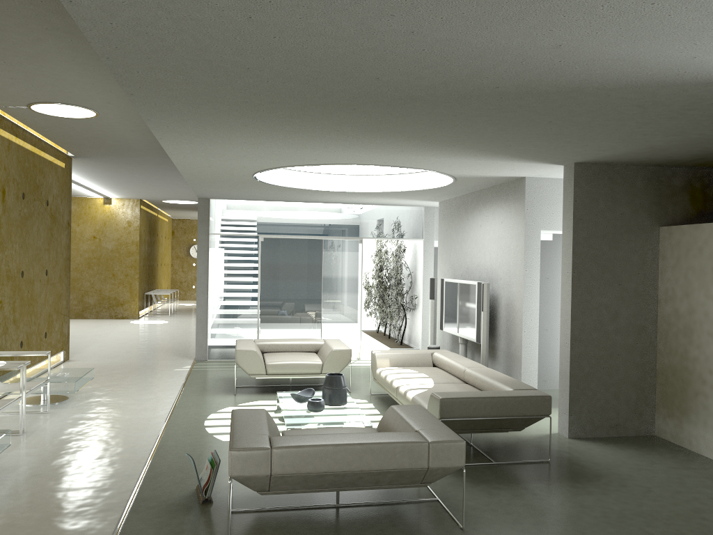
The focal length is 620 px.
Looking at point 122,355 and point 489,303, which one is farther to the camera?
point 122,355

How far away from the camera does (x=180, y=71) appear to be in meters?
3.33

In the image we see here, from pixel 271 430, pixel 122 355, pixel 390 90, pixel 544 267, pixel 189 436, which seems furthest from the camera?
pixel 122 355

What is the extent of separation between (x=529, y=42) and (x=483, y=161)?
10.9ft

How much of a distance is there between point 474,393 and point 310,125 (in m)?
2.64

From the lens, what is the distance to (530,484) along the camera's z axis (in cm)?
477

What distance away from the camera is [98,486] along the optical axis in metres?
4.55

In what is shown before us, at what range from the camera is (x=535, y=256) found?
279 inches

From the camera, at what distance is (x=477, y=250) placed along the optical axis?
8.46 metres

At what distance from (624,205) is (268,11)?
4746 mm

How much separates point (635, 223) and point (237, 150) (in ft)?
13.0

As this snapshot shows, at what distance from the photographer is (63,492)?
4.42m

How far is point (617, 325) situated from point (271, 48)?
467 centimetres

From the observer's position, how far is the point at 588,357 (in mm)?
6082

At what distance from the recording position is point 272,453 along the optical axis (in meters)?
3.69

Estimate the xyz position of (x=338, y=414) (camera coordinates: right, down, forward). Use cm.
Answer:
(-17, 143, 601)

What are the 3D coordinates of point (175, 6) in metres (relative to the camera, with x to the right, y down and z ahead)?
(-0.73, -1.04, 2.47)

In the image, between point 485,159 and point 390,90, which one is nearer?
point 390,90

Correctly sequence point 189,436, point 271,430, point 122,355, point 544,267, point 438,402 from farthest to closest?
point 122,355 → point 544,267 → point 189,436 → point 438,402 → point 271,430

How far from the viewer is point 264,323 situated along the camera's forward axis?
10437 mm

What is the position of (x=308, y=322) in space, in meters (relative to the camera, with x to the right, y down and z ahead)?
(-0.83, 0.94, 10.57)

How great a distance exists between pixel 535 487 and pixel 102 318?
47.9 ft

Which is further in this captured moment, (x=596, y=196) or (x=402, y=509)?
(x=596, y=196)
